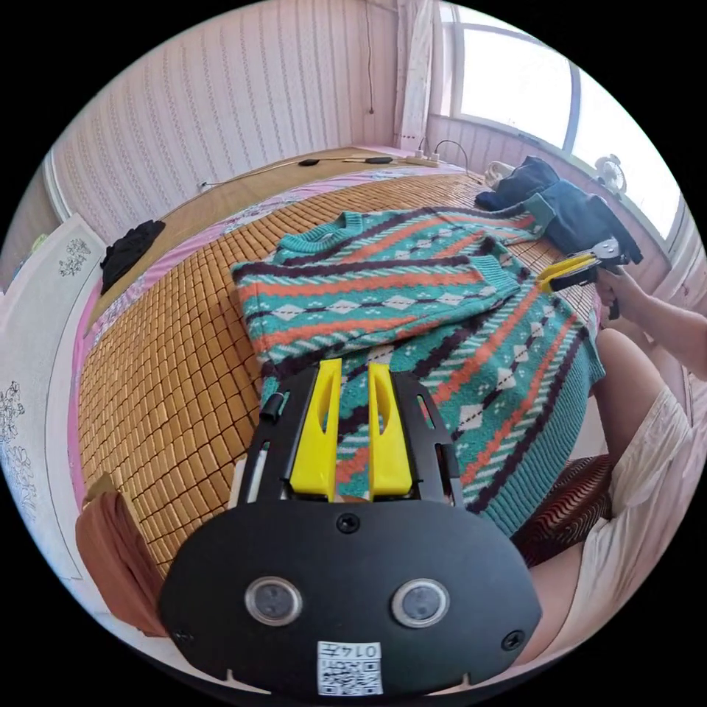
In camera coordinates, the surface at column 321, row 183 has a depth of 60cm.
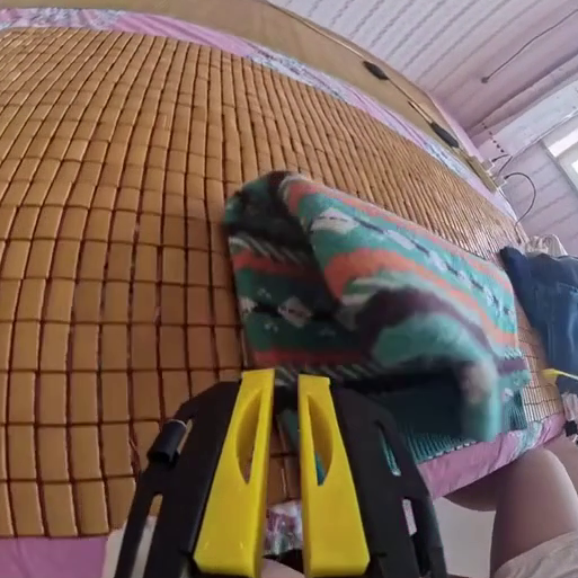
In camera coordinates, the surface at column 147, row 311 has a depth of 23cm.
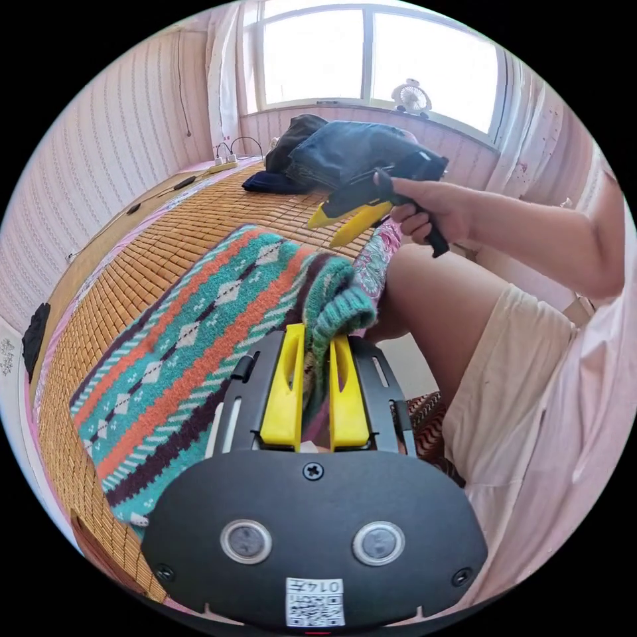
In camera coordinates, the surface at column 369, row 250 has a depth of 39cm.
